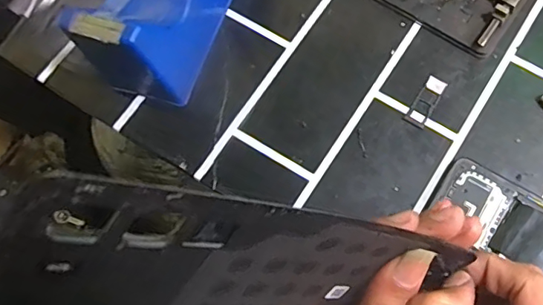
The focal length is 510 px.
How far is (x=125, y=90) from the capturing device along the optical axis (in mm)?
394

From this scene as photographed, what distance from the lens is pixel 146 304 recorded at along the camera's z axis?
0.175m

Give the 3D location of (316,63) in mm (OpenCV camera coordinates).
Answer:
(35, -66, 374)

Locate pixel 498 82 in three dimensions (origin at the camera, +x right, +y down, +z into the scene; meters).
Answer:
(0.162, -0.050, 0.337)

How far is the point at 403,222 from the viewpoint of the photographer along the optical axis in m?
0.185

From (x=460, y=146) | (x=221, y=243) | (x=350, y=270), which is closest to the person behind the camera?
(x=221, y=243)

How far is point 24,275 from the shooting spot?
0.485 ft

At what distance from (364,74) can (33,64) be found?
249 millimetres

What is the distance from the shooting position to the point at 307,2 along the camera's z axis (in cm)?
38.9

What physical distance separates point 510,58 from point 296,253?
0.824 feet

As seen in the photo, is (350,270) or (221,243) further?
(350,270)

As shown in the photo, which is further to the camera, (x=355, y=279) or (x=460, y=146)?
(x=460, y=146)

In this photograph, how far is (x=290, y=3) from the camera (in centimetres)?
39.3

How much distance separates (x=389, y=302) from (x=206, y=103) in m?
0.226

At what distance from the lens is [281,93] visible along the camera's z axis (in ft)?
1.224

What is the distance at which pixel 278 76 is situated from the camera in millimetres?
378

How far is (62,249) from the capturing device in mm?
145

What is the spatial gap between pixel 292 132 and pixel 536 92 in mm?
176

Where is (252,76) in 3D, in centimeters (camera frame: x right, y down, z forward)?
(-1.1, -5.6, 38.2)

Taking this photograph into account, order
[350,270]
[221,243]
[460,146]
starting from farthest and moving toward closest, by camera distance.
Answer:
[460,146], [350,270], [221,243]

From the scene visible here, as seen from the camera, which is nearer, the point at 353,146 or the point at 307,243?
the point at 307,243

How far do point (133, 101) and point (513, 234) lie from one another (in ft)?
0.916
